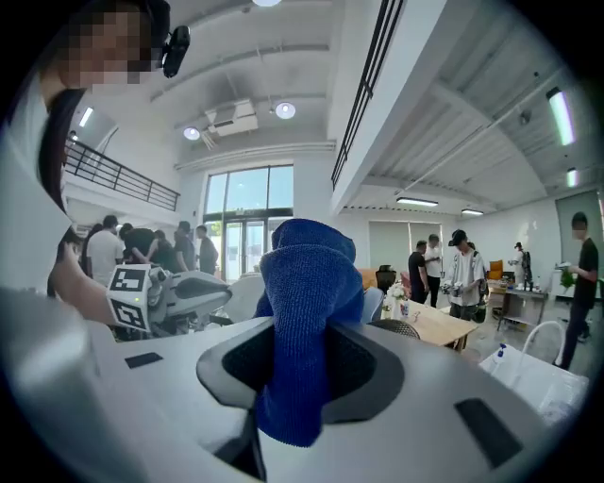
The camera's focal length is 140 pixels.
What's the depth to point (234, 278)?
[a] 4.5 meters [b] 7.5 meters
[a] 4.5 meters
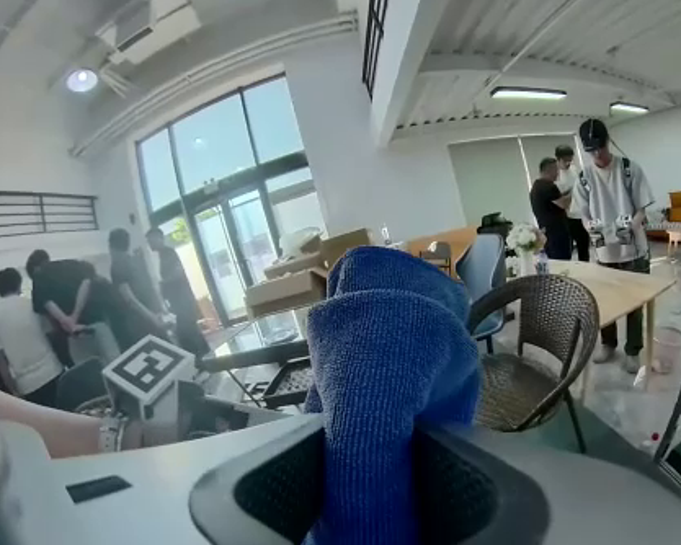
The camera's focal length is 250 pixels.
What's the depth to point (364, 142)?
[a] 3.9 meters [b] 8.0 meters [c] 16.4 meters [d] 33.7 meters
[a] 3.9 meters
